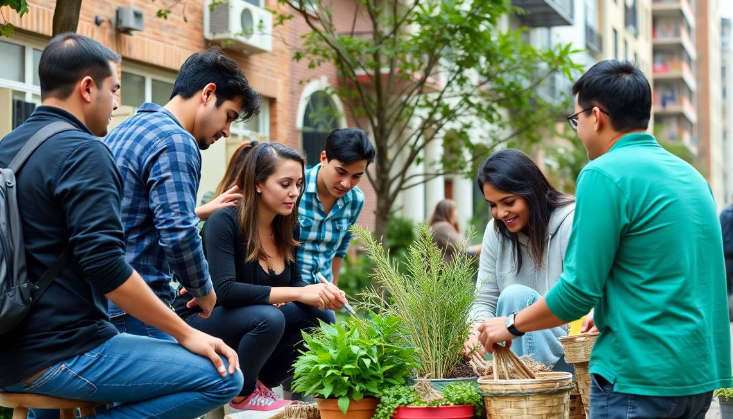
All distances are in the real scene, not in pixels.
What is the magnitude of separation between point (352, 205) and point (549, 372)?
2.63m

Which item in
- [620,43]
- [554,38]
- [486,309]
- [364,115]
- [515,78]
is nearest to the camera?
[486,309]

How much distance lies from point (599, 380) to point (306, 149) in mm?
13431

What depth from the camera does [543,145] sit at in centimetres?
1873

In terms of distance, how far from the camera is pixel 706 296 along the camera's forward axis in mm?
3080

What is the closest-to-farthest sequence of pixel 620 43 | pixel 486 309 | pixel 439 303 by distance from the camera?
pixel 439 303
pixel 486 309
pixel 620 43

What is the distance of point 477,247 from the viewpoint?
35.5 ft

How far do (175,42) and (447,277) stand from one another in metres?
9.69

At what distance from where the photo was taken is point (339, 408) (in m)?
3.63

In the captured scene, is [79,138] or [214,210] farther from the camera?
[214,210]

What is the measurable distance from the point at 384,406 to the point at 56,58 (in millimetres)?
1688

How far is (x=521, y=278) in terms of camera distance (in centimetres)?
492

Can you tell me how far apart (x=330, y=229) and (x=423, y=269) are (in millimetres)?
2160

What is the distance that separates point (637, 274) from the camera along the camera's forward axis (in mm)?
3057

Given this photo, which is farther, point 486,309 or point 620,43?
point 620,43

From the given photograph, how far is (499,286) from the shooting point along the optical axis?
5.02 metres

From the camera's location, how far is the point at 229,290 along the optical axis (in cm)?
489

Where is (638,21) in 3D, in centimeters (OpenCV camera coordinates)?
(1249, -864, 4447)

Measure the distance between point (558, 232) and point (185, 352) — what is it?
2.11m

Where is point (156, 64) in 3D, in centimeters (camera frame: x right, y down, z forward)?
(-266, -184, 1243)

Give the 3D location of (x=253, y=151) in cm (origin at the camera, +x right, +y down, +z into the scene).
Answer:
(-60, -31, 521)

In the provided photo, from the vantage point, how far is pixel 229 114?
4.12 meters

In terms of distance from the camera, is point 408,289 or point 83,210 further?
point 408,289
